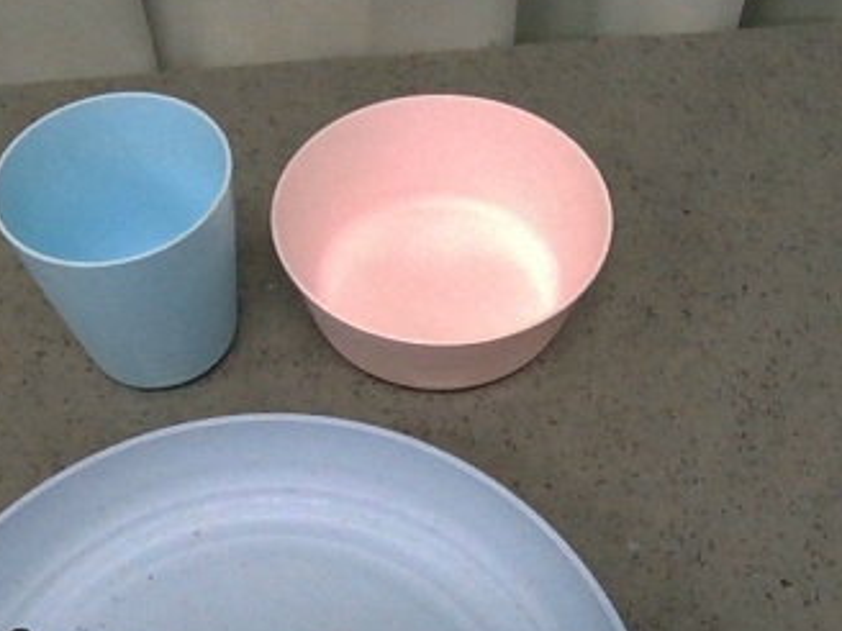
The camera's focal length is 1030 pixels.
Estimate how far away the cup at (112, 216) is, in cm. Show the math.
True span ≈ 9.5 cm
Opposite edges: (112, 93), (112, 375)
Span in pixels = 375 - 93 = 282 px
Distance from the camera = focal length × true span / span in pixels = 1030 × 9.5 / 282 = 34.7 cm
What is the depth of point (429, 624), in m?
0.309
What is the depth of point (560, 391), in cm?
36.4
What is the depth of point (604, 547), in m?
0.329
